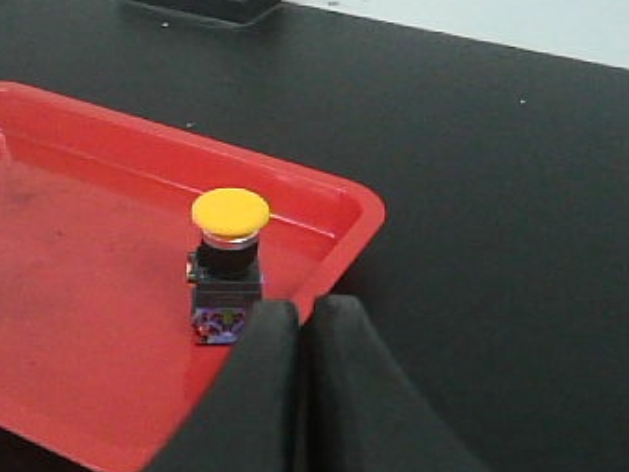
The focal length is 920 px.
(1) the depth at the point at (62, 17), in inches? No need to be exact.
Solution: Estimated at 34 in.
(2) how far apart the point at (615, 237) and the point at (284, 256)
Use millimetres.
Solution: Estimated: 219 mm.
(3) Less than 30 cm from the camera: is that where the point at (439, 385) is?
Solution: no
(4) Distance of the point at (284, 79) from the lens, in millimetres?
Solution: Approximately 786 mm.
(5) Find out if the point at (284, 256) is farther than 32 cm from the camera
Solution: yes
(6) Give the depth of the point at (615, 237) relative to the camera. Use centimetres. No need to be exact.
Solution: Roughly 61 cm from the viewpoint.
